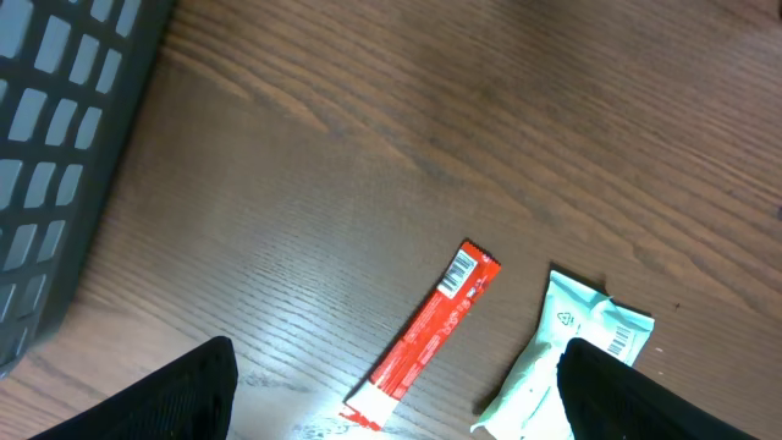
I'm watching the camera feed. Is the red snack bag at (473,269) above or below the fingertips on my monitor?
Above.

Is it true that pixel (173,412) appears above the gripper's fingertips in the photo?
No.

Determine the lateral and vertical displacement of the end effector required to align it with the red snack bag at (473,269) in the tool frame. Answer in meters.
0.057 meters to the right / 0.084 meters down.

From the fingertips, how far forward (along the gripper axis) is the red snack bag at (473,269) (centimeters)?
16.9 centimeters.

